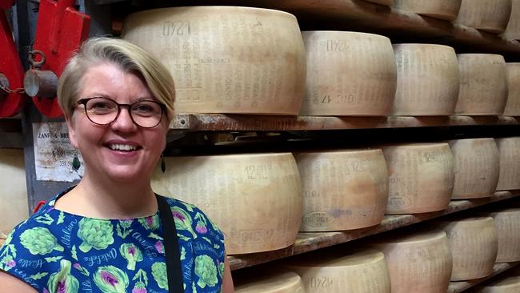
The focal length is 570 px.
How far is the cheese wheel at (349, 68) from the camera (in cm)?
162.0
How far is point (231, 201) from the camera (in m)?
1.336
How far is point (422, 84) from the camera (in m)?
1.946
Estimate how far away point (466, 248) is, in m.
2.266
